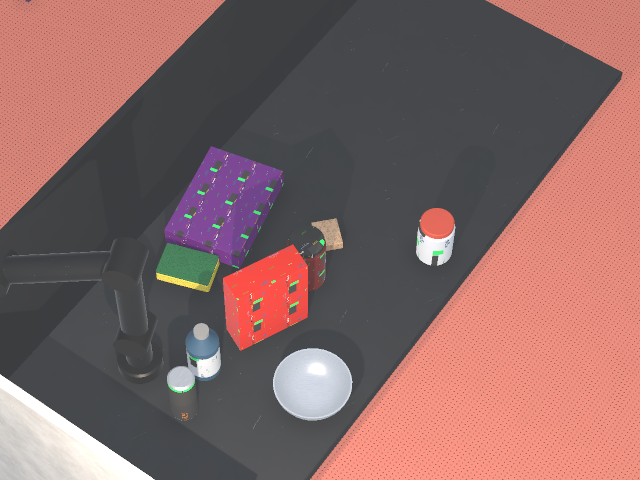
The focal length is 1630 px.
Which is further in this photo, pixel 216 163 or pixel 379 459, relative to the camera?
pixel 379 459

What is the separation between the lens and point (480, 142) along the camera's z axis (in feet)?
11.716

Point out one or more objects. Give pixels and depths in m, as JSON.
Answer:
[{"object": "sponge", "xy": [187, 267], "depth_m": 3.348}]

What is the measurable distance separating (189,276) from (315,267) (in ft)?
0.871

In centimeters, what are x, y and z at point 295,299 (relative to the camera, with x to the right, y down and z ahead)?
(-4.9, 11.8, 323.5)

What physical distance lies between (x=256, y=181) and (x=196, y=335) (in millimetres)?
453

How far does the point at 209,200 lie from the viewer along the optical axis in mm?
3418

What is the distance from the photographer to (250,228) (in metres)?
3.381

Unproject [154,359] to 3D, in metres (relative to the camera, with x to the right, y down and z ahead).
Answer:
(-0.328, 0.237, 3.227)

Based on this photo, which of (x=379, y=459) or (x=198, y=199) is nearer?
(x=198, y=199)

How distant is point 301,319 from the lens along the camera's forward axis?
3.316m

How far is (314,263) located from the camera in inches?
128.54

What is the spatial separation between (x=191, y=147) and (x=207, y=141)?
0.224 ft

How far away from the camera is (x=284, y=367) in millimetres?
3217

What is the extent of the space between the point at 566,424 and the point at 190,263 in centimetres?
108.3

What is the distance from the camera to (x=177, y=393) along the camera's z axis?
10.153ft

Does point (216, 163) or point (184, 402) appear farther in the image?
point (216, 163)

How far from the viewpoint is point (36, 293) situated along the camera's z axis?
11.055ft
